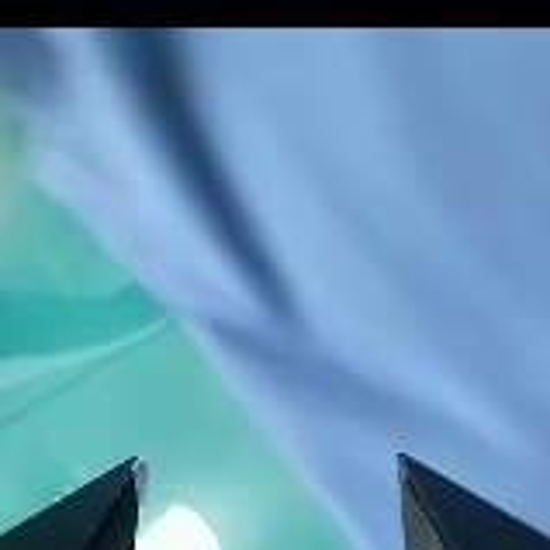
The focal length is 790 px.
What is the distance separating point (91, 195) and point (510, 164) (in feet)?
0.634

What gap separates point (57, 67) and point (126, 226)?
0.087 m

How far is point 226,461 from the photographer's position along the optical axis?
1.082 ft

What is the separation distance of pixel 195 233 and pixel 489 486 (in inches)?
6.11

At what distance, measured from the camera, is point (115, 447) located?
1.209 ft

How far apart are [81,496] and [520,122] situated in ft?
0.625

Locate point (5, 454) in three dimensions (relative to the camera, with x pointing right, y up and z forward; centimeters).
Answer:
(-14.6, -9.7, 41.5)

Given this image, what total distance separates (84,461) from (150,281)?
101 millimetres

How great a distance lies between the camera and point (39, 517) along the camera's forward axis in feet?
0.417

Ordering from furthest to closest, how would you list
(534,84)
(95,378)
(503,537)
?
(95,378) > (534,84) > (503,537)

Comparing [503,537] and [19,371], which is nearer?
[503,537]

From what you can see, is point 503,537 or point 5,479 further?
point 5,479

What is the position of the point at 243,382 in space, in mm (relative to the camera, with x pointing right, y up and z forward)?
(-13, -44, 323)

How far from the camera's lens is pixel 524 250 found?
0.263 meters

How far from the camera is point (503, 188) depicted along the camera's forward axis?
26.7cm

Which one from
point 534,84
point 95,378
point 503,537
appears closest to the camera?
point 503,537

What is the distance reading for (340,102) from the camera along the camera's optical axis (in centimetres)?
29.9

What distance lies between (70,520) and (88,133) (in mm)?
274

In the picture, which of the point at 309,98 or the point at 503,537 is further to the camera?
the point at 309,98

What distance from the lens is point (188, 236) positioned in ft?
1.112

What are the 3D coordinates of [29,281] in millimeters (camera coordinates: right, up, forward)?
(-126, -3, 402)

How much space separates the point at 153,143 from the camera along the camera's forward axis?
13.78 inches

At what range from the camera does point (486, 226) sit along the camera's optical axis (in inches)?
10.60
